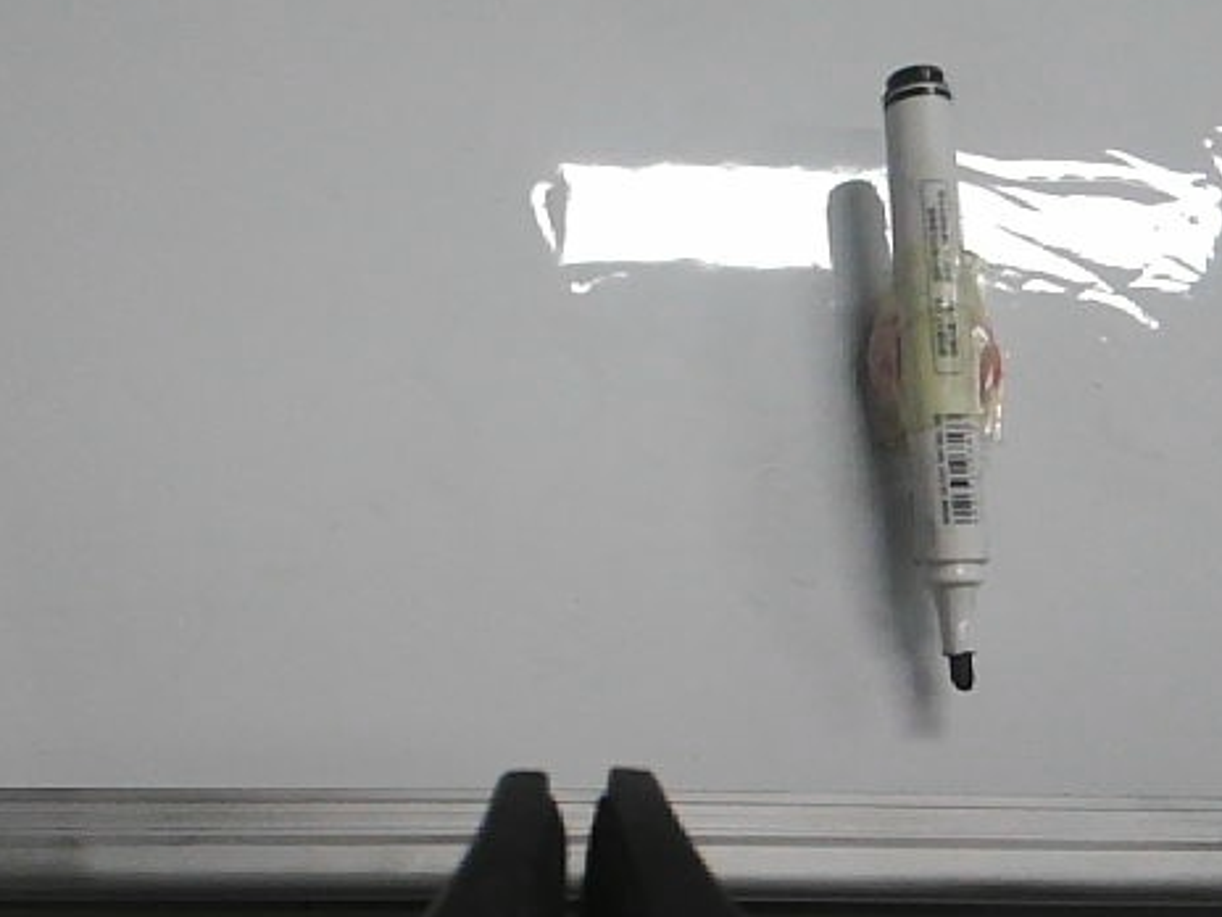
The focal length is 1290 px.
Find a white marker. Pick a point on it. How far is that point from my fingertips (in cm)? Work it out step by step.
Where the fingertips would meet: pixel (577, 864), depth ≈ 11.6 cm
White marker: pixel (938, 299), depth ≈ 28.2 cm
Ahead = object depth − fingertip depth = 28.2 − 11.6 = 16.6 cm
Right of the fingertips ≈ 7.8 cm
Down from the fingertips ≈ -7.6 cm
Straight-line distance = √(ahead² + right² + down²) = √(16.6² + 7.8² + (-7.6)²) = 19.9 cm
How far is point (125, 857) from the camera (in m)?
0.257
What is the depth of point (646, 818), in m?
0.101
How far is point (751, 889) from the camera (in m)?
0.269
